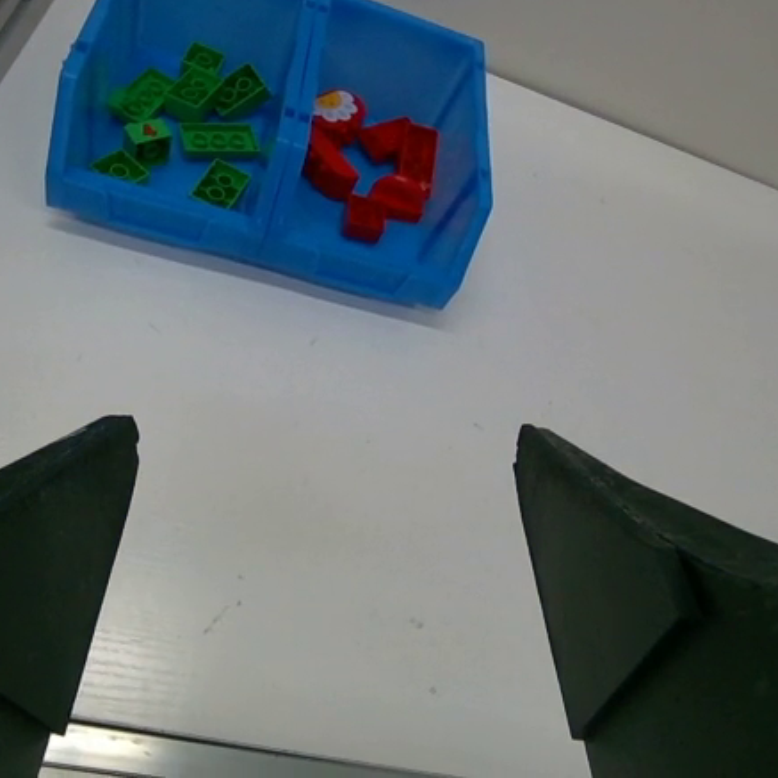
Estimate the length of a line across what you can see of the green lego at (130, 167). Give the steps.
Actual size ≈ 3.5 cm
Opposite edges: (104, 158), (148, 173)
Size in the image = sqrt((148 - 104)^2 + (173 - 158)^2) = 46 px
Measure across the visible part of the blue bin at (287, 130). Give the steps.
Actual size ≈ 29.9 cm
Opposite edges: (72, 51), (490, 206)
Size in the image = sqrt((490 - 72)^2 + (206 - 51)^2) = 446 px
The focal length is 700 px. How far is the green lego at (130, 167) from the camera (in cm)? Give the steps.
Depth = focal length * actual size / size in the image = 700 * 3.5 / 46 = 53.3 cm
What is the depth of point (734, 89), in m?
0.777
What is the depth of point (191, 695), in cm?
38.9
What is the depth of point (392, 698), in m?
0.423
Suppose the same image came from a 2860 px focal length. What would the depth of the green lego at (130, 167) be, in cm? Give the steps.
Depth = focal length * actual size / size in the image = 2860 * 3.5 / 46 = 217.6 cm
